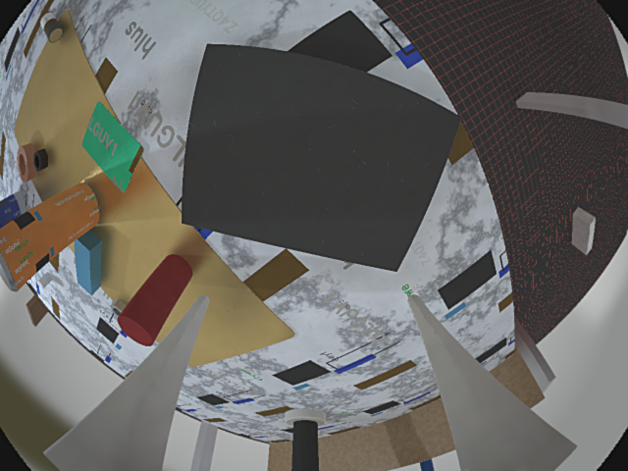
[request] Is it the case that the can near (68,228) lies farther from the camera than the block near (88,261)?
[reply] No
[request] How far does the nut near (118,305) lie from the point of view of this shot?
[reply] Approximately 23 centimeters.
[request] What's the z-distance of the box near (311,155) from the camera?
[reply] I'd say 14 centimeters.
